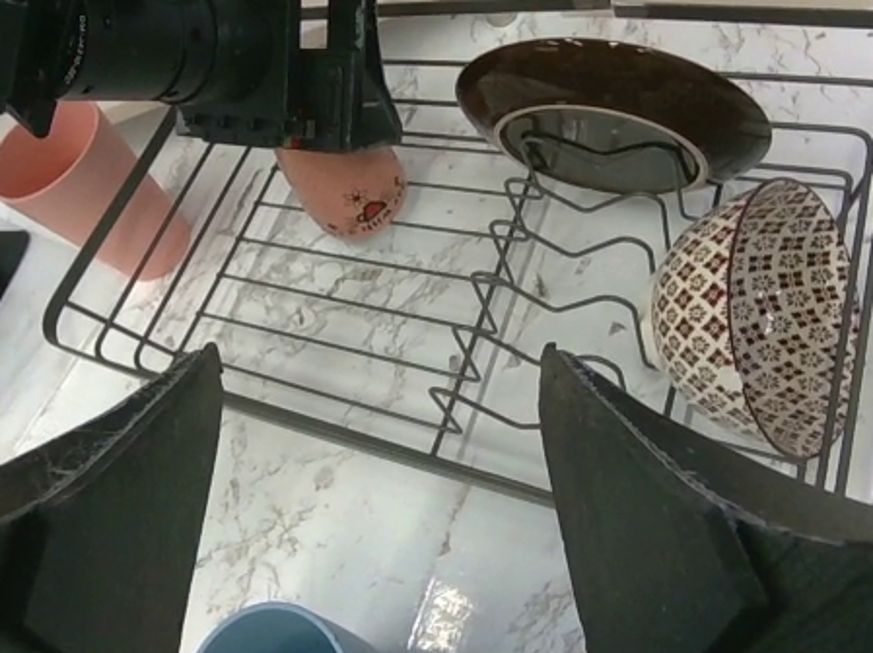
Should a hand pushing the salmon-pink mug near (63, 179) toward the gripper rest on its right side, camera's view? No
Rotating the image by a half turn, which half holds the salmon-pink mug, left or right? Right
